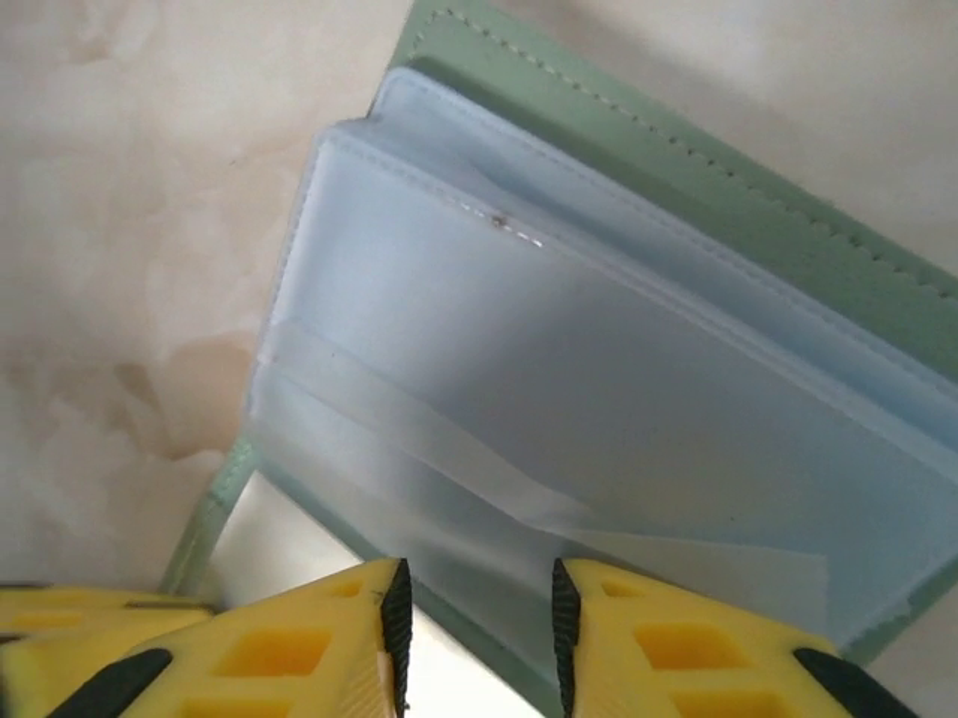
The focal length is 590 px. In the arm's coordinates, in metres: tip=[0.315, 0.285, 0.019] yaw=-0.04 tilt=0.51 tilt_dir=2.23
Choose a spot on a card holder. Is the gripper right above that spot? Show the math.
Card holder: at (517, 370)
Spot straight below the gripper: (490, 578)
Gap right in the image ≈ 0.007 m
Gap up in the image ≈ 0.034 m
Image right, in the arm's axes = (cos(yaw), sin(yaw)) = (cos(-0.04), sin(-0.04)) = (0.999, -0.040)
Image up, in the arm's axes = (-sin(yaw), cos(yaw)) = (0.040, 0.999)
Move = gap right × image right + gap up × image up = 0.007 × (0.999, -0.040) + 0.034 × (0.040, 0.999) = (0.008, 0.034) m
Goal = tip + move = (0.315, 0.285) + (0.008, 0.034) = (0.323, 0.319) m
Distance to move = √(0.008² + 0.034²) = 0.035 m
Lined up (within 0.02 m)? 0.035 ≥ 0.02, so no
